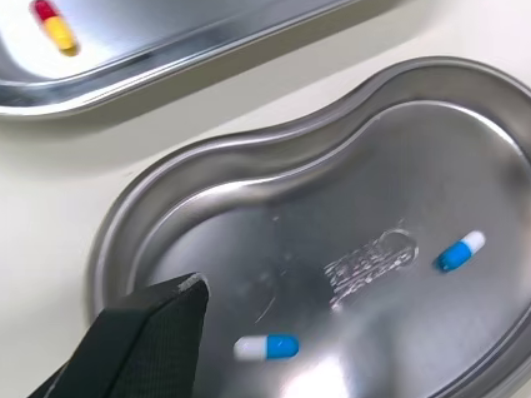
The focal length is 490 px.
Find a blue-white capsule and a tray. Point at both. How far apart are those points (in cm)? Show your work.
Blue-white capsule: at (251, 347), depth ≈ 16.7 cm
Tray: at (315, 222), depth ≈ 18.3 cm
Offset in the image plane ≈ 4.9 cm
Depth offset = 18.3 - 16.7 = 1.6 cm
Total distance = √(offset in the image plane² + depth offset²) = √(4.9² + 1.6²) = 5.2 cm
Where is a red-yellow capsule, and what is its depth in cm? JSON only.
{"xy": [56, 28], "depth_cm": 17.7}
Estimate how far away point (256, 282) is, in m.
0.174
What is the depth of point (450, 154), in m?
0.195
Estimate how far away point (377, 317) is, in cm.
18.0
